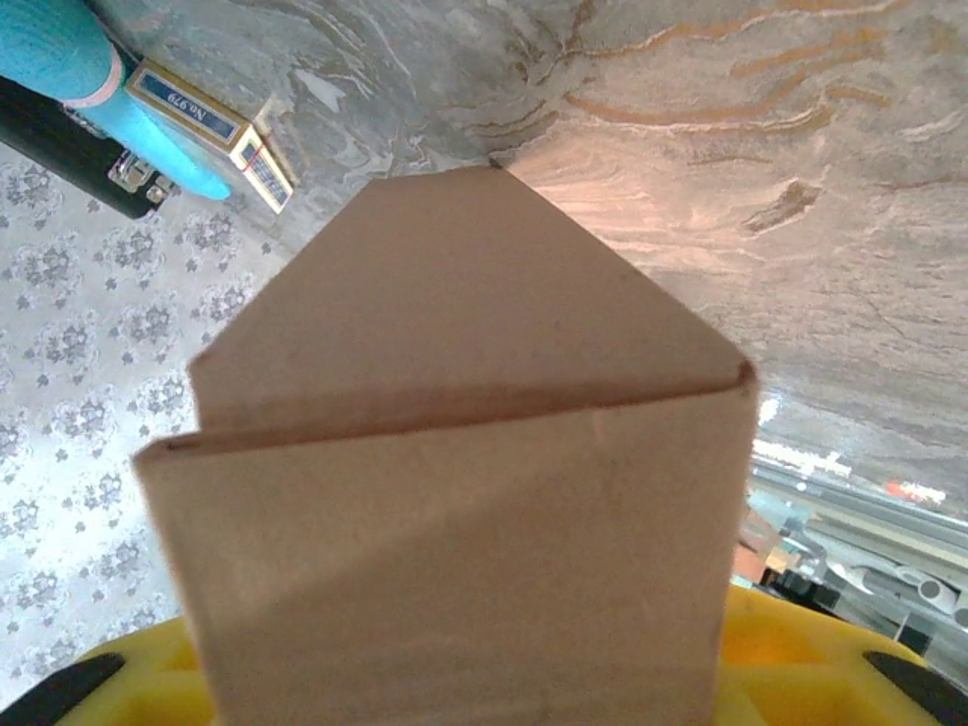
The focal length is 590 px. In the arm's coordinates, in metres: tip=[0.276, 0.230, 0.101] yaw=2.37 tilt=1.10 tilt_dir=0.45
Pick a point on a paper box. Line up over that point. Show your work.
Paper box: at (451, 499)
Spot straight below the gripper: (770, 141)
Error right in the picture ~ -0.013 m
Error up in the picture ~ 0.054 m (as if seen from straight overhead; perspective puts the point's pixel below the landing spot)
Picture right, in the arm's axes = (cos(yaw), sin(yaw)) = (cos(2.37), sin(2.37)) = (-0.717, 0.697)
Picture up, in the arm's axes = (-sin(yaw), cos(yaw)) = (-0.697, -0.717)
Move = error right * picture right + error up * picture up = -0.013 * (-0.717, 0.697) + 0.054 * (-0.697, -0.717) = (-0.028, -0.048) m
Goal = tip + move = (0.276, 0.230) + (-0.028, -0.048) = (0.248, 0.182) m
Length of the move = sqrt((-0.028)**2 + (-0.048)**2) = 0.056 m
Lined up before moving (within 0.02 m)? 0.056 >= 0.02, so no
